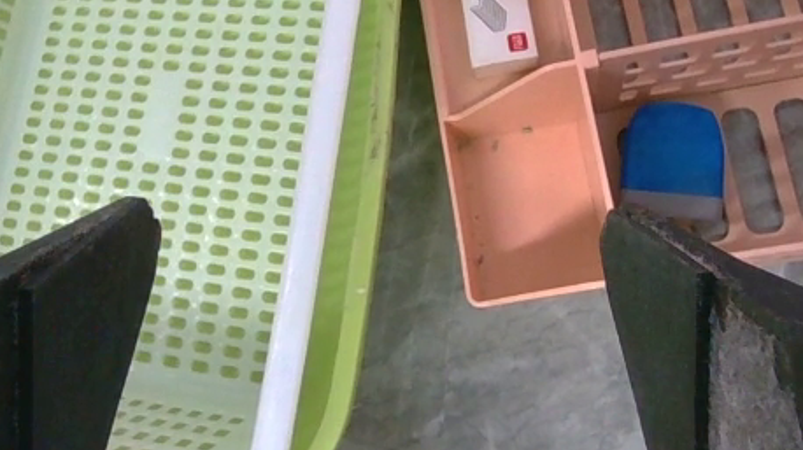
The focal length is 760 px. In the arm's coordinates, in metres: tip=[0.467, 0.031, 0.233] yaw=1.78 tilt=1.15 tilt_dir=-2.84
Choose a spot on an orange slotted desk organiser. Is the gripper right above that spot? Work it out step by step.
Orange slotted desk organiser: pixel (526, 181)
Spot straight below the gripper: (496, 288)
Gap right in the picture ≈ 0.016 m
Gap up in the picture ≈ 0.051 m
Picture right, in the arm's axes = (cos(yaw), sin(yaw)) = (cos(1.78), sin(1.78)) = (-0.208, 0.978)
Picture up, in the arm's axes = (-sin(yaw), cos(yaw)) = (-0.978, -0.208)
Move = gap right × picture right + gap up × picture up = 0.016 × (-0.208, 0.978) + 0.051 × (-0.978, -0.208) = (-0.053, 0.005) m
Target = tip + move = (0.467, 0.031) + (-0.053, 0.005) = (0.414, 0.036) m
Distance to move = √((-0.053)² + 0.005²) = 0.053 m
Lined up (within 0.02 m)? 0.053 ≥ 0.02, so no
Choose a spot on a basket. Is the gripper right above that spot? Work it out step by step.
Basket: pixel (342, 60)
Spot straight below the gripper: (496, 288)
Gap right in the picture ≈ -0.045 m
Gap up in the picture ≈ 0.079 m
Picture right, in the arm's axes = (cos(yaw), sin(yaw)) = (cos(1.78), sin(1.78)) = (-0.208, 0.978)
Picture up, in the arm's axes = (-sin(yaw), cos(yaw)) = (-0.978, -0.208)
Move = gap right × picture right + gap up × picture up = -0.045 × (-0.208, 0.978) + 0.079 × (-0.978, -0.208) = (-0.068, -0.060) m
Target = tip + move = (0.467, 0.031) + (-0.068, -0.060) = (0.399, -0.029) m
Distance to move = √((-0.068)² + (-0.060)²) = 0.091 m
Lined up (within 0.02 m)? 0.091 ≥ 0.02, so no
